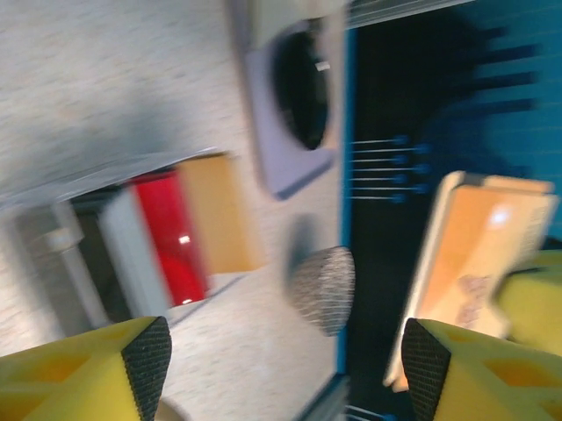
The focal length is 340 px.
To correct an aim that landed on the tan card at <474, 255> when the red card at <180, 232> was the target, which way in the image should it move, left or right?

left

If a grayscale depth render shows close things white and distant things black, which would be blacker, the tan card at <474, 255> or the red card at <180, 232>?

the red card

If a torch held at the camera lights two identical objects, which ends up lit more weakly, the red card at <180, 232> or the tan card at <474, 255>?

the red card

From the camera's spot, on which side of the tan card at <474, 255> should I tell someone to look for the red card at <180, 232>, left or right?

left

